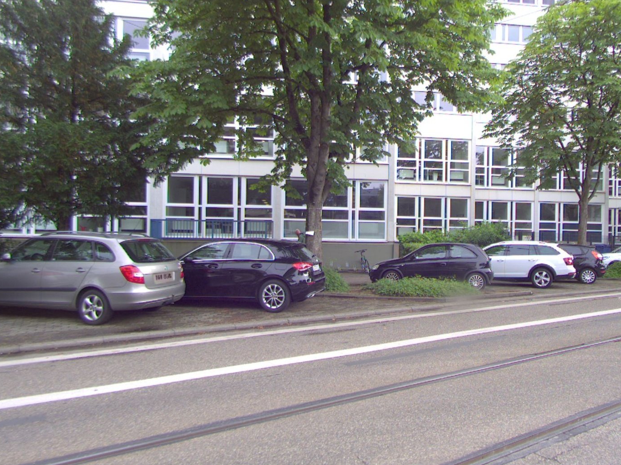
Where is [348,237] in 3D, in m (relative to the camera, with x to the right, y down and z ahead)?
(1.88, 0.22, 21.47)

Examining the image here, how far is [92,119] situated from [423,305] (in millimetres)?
10656

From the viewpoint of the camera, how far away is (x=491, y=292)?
11287 mm

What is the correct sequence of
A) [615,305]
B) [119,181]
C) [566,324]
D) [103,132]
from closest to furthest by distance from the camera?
[566,324]
[615,305]
[103,132]
[119,181]

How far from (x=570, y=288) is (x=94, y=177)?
547 inches

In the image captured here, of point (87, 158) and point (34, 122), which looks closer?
point (34, 122)

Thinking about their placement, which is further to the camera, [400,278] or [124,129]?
[124,129]

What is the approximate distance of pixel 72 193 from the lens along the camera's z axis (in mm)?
12446

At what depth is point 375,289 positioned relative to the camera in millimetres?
11085

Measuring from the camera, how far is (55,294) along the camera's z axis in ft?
26.0

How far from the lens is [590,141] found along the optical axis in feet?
57.4

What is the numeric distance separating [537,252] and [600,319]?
6.81 metres

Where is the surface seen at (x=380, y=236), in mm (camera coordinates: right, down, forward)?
(3511, 215, 21731)

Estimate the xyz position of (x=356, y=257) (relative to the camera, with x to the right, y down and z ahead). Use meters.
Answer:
(2.16, 1.09, 20.38)

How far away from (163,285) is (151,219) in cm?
1252

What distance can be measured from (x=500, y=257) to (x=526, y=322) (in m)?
7.52

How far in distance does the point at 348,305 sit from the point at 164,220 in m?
14.4

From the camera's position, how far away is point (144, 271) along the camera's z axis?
7865 millimetres

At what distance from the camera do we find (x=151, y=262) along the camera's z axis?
7912mm

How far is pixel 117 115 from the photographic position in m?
12.5

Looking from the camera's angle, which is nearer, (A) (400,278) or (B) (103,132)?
(A) (400,278)

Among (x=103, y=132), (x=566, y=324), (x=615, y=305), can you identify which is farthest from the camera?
(x=103, y=132)

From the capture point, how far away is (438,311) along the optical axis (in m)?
8.76
